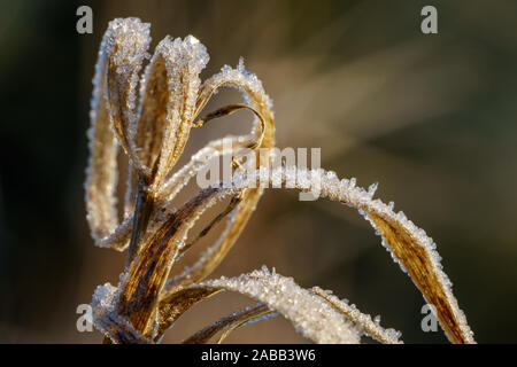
**Work out how far the curled dried leaf near (292, 304) is from the camera's viewpoint. In millimetres, please. No need to be exact.**
96 millimetres

**Using depth, how far is the curled dried leaf near (292, 304) from point (125, 29)? In millimetres, please. No need to be exact.**
50 millimetres

**50 millimetres — is point (125, 29) closer than that to the camera? (Y/N)**
N

**Find the real distance, not the image one, between point (159, 275) and point (138, 266). In millimetres, please. No need to be exact.**
3 millimetres

**Give me the range from the camera to point (138, 266). In millimetres, please. No need to be exact.**
103 millimetres

**Estimate how far from the lens point (159, 275) is. In millimetres, please. No need to be exact.**
103 millimetres

**Guess how far point (155, 116) is from the lens. In millimetres, please. No need to be exact.**
125 millimetres

